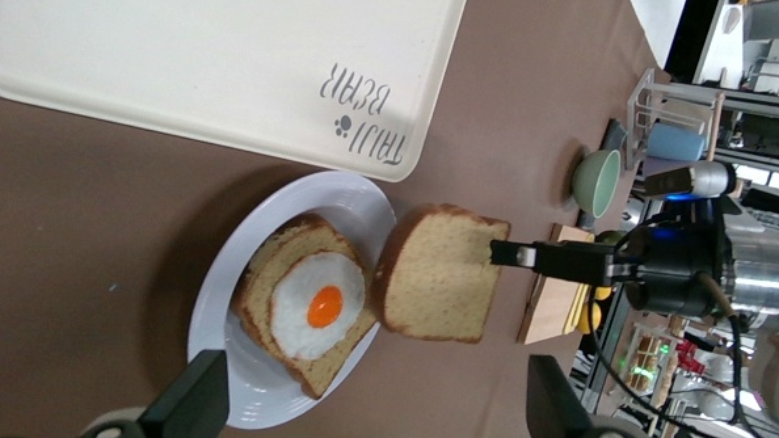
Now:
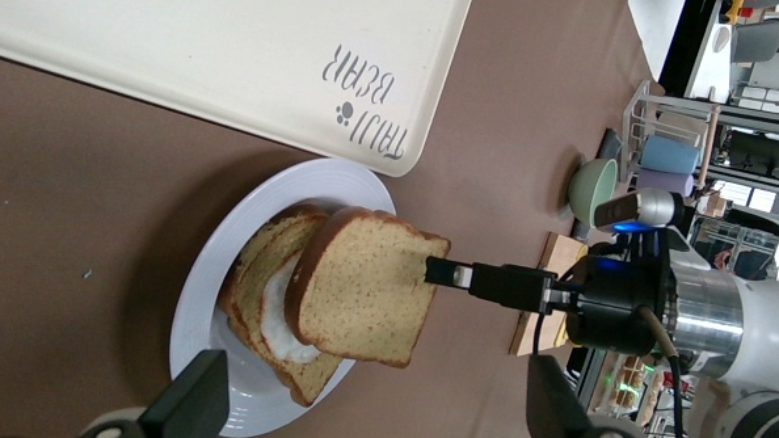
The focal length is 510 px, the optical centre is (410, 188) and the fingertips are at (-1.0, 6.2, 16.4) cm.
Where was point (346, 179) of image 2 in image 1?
[346, 188]
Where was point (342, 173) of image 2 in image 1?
[342, 184]
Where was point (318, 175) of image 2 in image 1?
[318, 187]
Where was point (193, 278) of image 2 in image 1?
[207, 286]
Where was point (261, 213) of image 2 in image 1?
[267, 224]
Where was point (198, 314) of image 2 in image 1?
[212, 318]
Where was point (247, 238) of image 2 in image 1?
[255, 248]
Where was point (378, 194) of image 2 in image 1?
[377, 201]
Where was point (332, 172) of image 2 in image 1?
[332, 183]
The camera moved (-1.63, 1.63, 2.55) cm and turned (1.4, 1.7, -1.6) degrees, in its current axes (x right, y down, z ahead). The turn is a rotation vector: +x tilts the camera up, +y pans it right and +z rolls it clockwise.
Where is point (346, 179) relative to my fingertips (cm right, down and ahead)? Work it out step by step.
Same point in image 1: (346, 188)
Lens distortion: small, but the shift is too small to rely on once the turn is undone
Estimated depth ≈ 38.8 cm
Right of the camera = (x − centre x) × depth / focal length = (346 − 410) × 38.8 / 510 = -4.9 cm
Down from the camera = (y − centre y) × depth / focal length = (179 − 188) × 38.8 / 510 = -0.7 cm
From the fingertips = (right, down, depth) − fingertips = (-4.9, -0.7, 38.8) − (-1.0, 6.2, 16.4) = (-3.9, -6.9, 22.4) cm
Between the fingers? no
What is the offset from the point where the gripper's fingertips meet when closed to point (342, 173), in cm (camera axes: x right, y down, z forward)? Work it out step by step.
Same point in image 1: (342, 184)
Lens distortion: small
With the camera's turn undone = (342, 184) rotated by (-1.4, -1.7, 1.6) degrees = (326, 194)
Disparity in y = 194 − 173 = 21 px
Pixels from centre = 194 − 188 = 6 px
Depth = (focal length × move down − pixels from centre × move ahead) / disparity = (510 × 1.63 − 6 × 2.55) / 21 = (831.3 − 15.3) / 21 = 816 / 21 = 38.9 cm
Right of the camera = (x − centre x) × depth / focal length = (342 − 410) × 38.9 / 510 = -5.2 cm
Down from the camera = (y − centre y) × depth / focal length = (173 − 188) × 38.9 / 510 = -1.1 cm
From the fingertips = (right, down, depth) − fingertips = (-5.2, -1.1, 38.9) − (-1.0, 6.2, 16.4) = (-4.2, -7.3, 22.5) cm
Between the fingers? no
